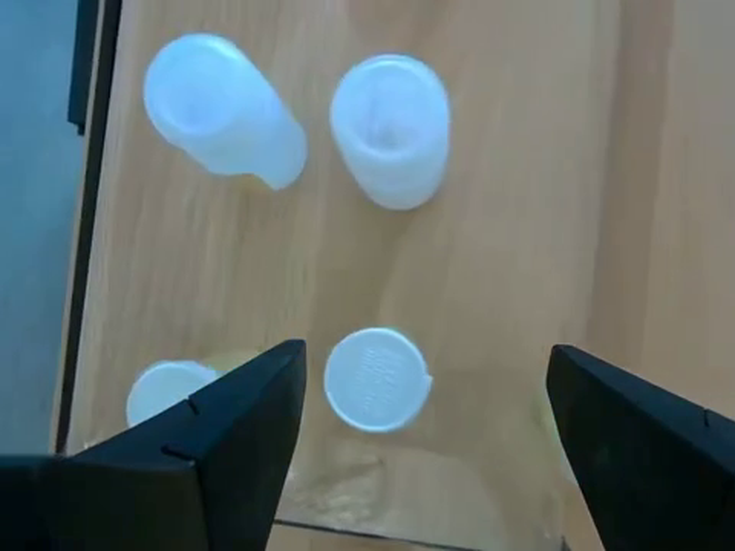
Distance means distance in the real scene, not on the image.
Checking: how far is point (650, 40) from point (432, 299)? No need to be exact.
0.16 metres
Taking 0.1 metres as the threshold, is point (680, 343) beyond it from the camera? True or false?
true
Judge whether point (650, 40) lies more than 0.48 metres away from the camera. True or false?
false
Point (276, 409) — depth? No need to be exact.
0.08 metres
Along the viewing direction, how far away is point (625, 475)? No need to be exact.
0.08 metres
What distance separates point (449, 91) from the camera? No need to be exact.
0.19 metres
how far away is point (45, 63) from the camera in this shot
No need to be exact.
1.17 metres
